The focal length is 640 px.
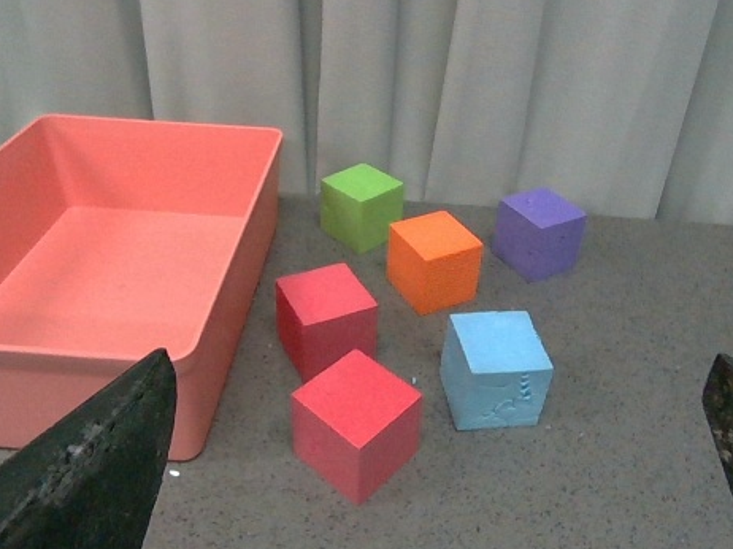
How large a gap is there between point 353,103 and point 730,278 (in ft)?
1.39

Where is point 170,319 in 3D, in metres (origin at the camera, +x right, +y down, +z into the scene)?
(-0.164, 0.038, 0.533)

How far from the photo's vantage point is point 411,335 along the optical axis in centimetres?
53.3

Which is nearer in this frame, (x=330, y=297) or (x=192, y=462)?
(x=192, y=462)

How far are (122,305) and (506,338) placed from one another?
0.32 m

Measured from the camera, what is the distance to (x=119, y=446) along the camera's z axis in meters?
0.08

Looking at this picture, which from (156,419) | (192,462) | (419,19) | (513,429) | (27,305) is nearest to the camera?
(156,419)

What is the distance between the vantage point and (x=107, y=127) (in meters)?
0.62

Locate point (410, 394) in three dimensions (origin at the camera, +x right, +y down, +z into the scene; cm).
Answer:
(2.7, 7.5, 40.0)

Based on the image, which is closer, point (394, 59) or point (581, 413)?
point (581, 413)

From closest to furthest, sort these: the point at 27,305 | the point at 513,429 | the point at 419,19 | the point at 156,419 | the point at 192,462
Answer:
1. the point at 156,419
2. the point at 192,462
3. the point at 513,429
4. the point at 27,305
5. the point at 419,19

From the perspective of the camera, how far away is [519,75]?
634 millimetres

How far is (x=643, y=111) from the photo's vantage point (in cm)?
64.5

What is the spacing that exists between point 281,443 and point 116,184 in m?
0.36

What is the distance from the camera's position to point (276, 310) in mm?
503

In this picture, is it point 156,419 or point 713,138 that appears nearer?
point 156,419

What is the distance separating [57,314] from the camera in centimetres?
53.1

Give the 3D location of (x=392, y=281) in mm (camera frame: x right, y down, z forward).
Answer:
(24, 6, 588)

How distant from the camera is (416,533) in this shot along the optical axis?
1.258 feet

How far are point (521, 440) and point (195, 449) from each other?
0.728 feet

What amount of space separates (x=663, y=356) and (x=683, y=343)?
3.0 centimetres

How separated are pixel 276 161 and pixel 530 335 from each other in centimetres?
29.4

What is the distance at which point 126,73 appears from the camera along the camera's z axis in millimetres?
679
